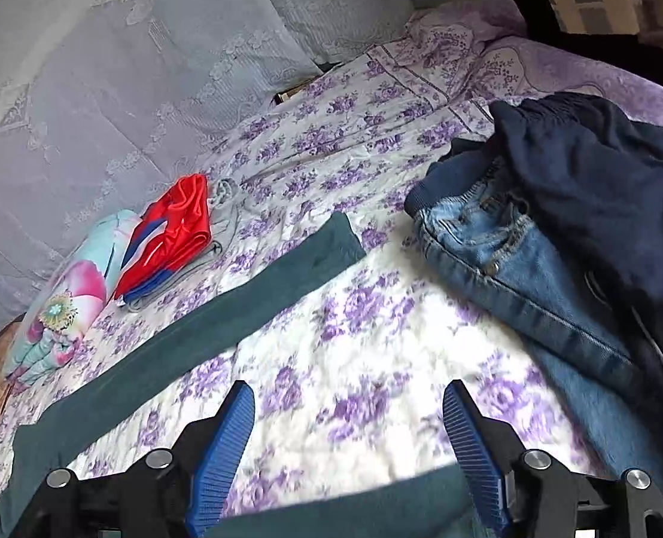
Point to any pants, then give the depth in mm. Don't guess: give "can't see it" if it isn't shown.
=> x=204, y=329, 379 millimetres
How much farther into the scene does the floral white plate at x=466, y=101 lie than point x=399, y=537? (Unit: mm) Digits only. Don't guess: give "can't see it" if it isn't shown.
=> can't see it
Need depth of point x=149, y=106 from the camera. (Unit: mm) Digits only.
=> 727
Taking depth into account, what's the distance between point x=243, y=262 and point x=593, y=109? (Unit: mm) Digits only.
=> 454
